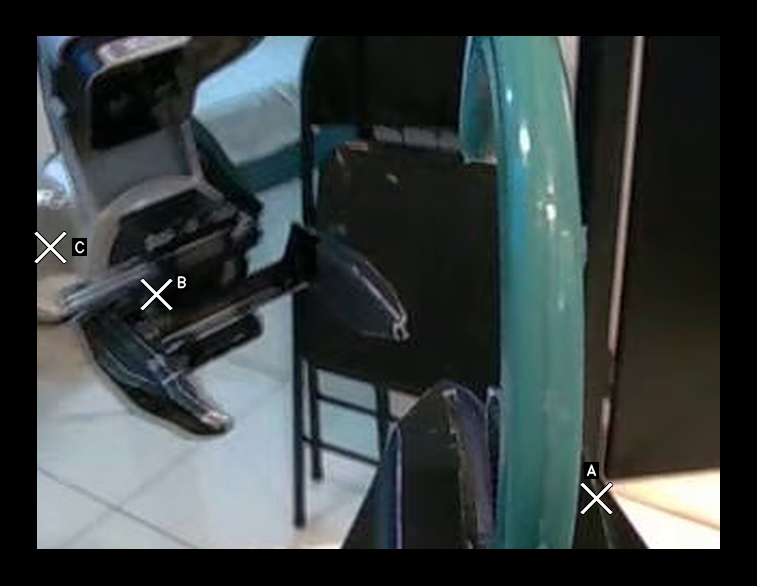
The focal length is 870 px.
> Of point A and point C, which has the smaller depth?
That's point A.
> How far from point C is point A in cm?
Just about 36 cm.
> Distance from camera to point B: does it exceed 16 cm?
yes
